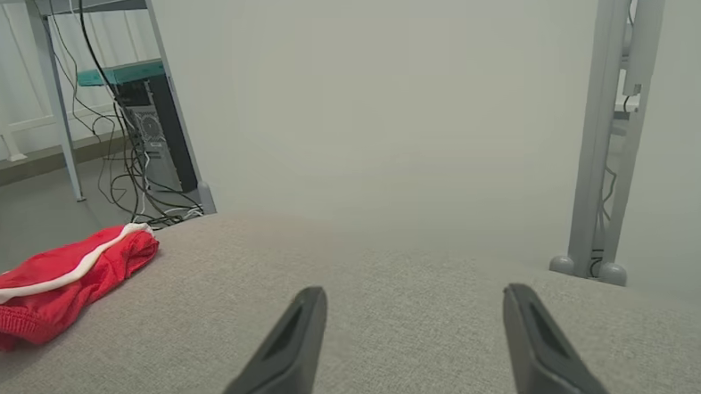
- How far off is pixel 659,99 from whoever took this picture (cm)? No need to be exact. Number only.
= 54
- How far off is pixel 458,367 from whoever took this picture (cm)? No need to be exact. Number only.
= 29
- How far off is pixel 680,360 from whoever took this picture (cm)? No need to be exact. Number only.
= 27
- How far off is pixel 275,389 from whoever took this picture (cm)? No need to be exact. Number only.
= 8
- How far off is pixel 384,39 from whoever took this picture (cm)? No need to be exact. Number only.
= 77
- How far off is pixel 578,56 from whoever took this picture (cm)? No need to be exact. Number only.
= 58
